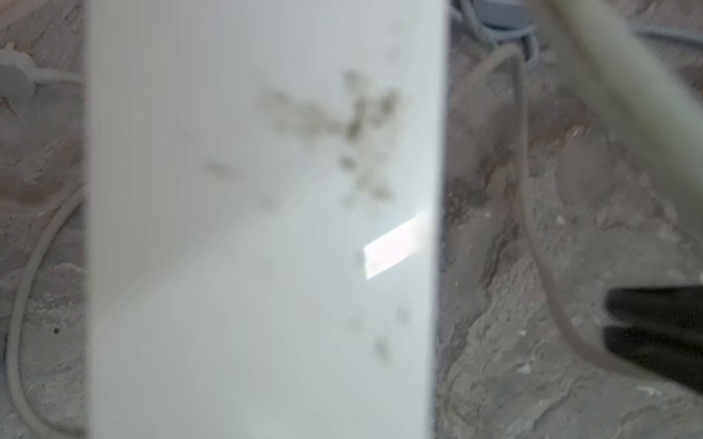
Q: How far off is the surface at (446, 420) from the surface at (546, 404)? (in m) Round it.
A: Approximately 0.06 metres.
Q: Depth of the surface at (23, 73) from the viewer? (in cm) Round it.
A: About 32 centimetres.
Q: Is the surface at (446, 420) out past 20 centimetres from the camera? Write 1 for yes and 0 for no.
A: 1
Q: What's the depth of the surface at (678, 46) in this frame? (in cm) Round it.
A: Roughly 43 centimetres from the viewpoint.
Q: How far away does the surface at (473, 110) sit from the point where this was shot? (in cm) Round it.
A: The camera is 39 centimetres from the surface at (473, 110).
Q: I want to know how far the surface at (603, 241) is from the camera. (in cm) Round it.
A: About 37 centimetres.
